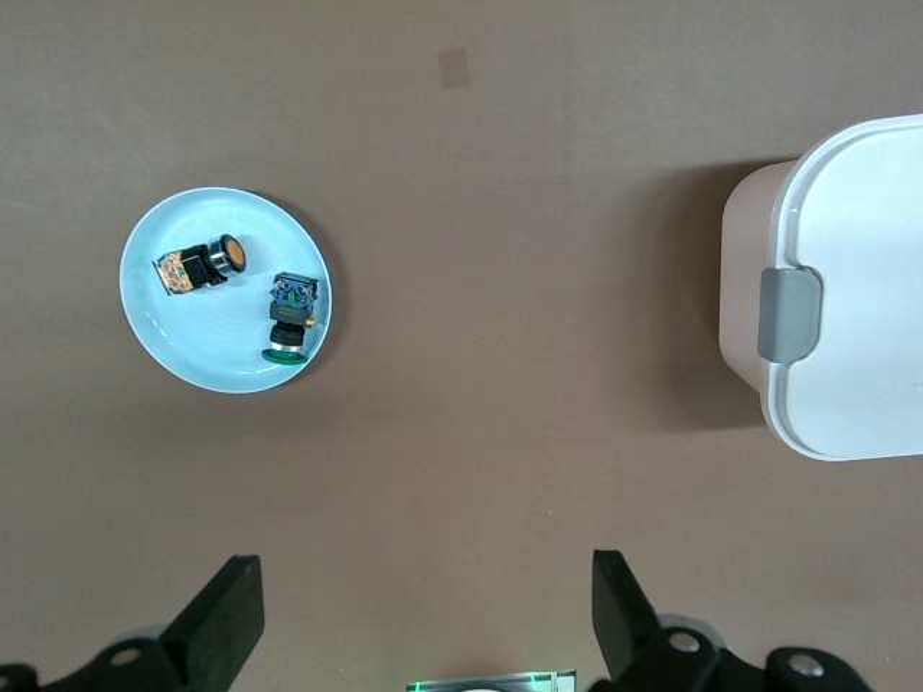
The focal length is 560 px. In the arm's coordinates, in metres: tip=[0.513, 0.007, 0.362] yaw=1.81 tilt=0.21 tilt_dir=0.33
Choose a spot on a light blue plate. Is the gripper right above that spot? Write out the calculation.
Light blue plate: pixel (206, 335)
Where the gripper would land: (445, 303)
Gap right in the image ≈ -0.224 m
Gap up in the image ≈ -0.023 m
Image right, in the arm's axes = (cos(yaw), sin(yaw)) = (cos(1.81), sin(1.81)) = (-0.237, 0.972)
Image up, in the arm's axes = (-sin(yaw), cos(yaw)) = (-0.972, -0.237)
Move = gap right × image right + gap up × image up = -0.224 × (-0.237, 0.972) + (-0.023) × (-0.972, -0.237) = (0.075, -0.212) m
Goal = tip + move = (0.513, 0.007) + (0.075, -0.212) = (0.588, -0.205) m
Length of the move = √(0.075² + (-0.212)²) = 0.225 m
Lined up (within 0.02 m)? 0.225 ≥ 0.02, so no
